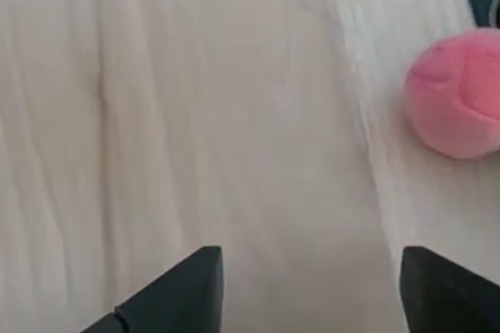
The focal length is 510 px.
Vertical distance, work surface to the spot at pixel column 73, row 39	0 mm
